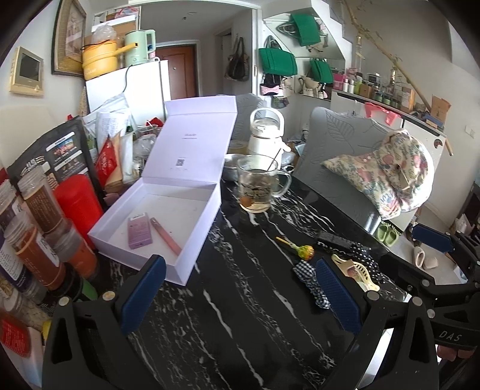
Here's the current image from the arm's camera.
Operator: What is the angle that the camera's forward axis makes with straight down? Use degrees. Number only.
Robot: 55
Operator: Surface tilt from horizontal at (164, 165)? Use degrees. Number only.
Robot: 34
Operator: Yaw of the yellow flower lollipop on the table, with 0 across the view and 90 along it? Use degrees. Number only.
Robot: 34
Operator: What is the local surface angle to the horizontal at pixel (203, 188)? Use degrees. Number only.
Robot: 90
